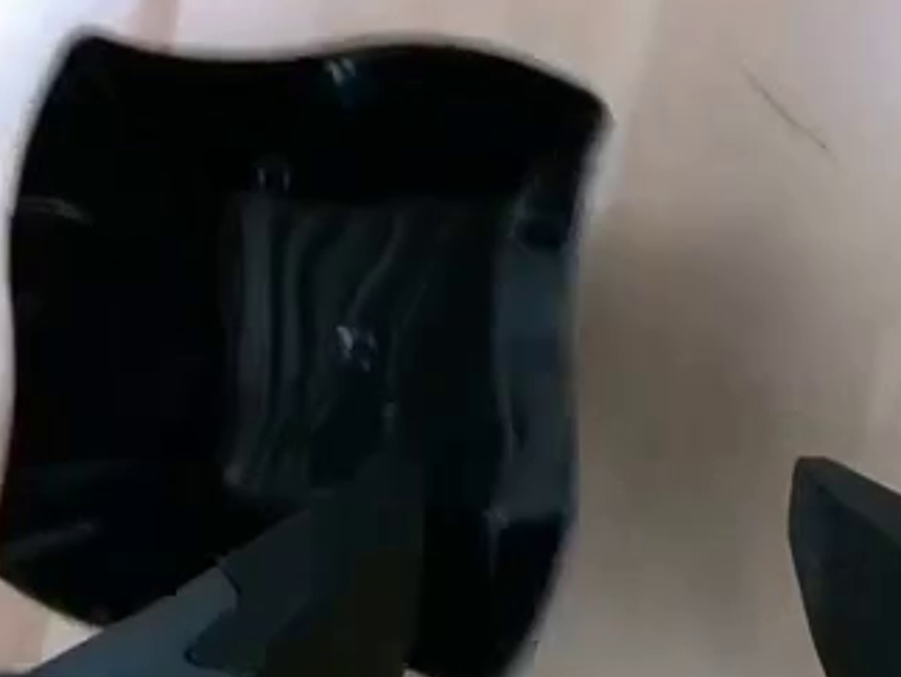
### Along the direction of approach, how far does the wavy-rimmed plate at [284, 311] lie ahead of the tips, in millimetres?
around 59 mm

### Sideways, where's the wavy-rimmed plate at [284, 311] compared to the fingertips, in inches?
left by 2.2 in

